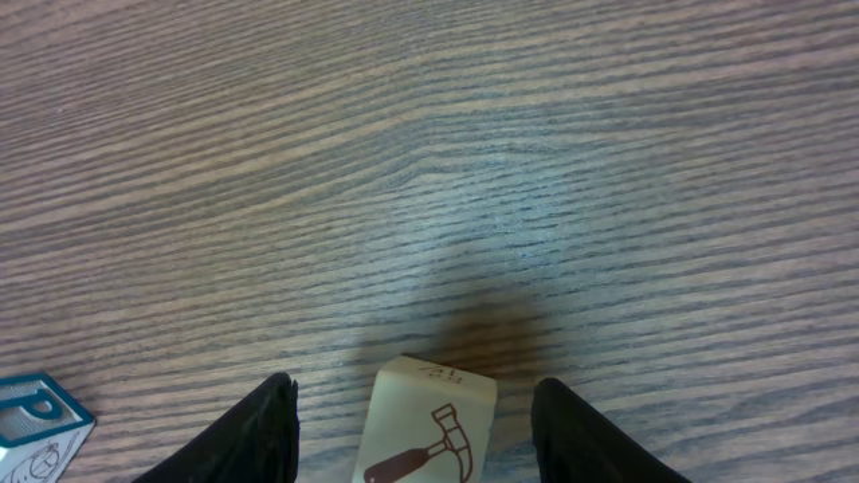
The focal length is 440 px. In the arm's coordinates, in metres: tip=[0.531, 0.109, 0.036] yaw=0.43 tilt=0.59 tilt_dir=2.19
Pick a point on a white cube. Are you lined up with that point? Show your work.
White cube: at (46, 423)
Spot straight below the gripper: (429, 391)
Gap right in the image ~ -0.124 m
Gap up in the image ~ -0.018 m
Image right, in the arm's axes = (cos(yaw), sin(yaw)) = (cos(0.43), sin(0.43)) = (0.909, 0.417)
Image up, in the arm's axes = (-sin(yaw), cos(yaw)) = (-0.417, 0.909)
Move = gap right * image right + gap up * image up = -0.124 * (0.909, 0.417) + (-0.018) * (-0.417, 0.909) = (-0.105, -0.068) m
Target = tip + move = (0.531, 0.109) + (-0.105, -0.068) = (0.426, 0.041) m
Distance to move = sqrt((-0.105)**2 + (-0.068)**2) = 0.125 m
Lined up (within 0.02 m)? 0.125 >= 0.02, so no
